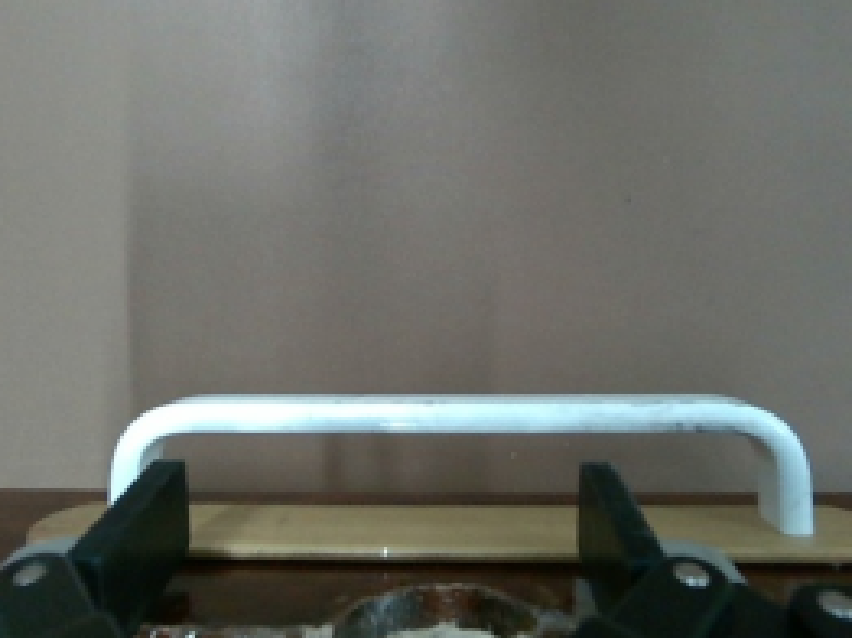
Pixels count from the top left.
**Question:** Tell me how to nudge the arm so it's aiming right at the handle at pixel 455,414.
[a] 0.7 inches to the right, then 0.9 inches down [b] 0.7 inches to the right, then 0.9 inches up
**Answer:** [b]

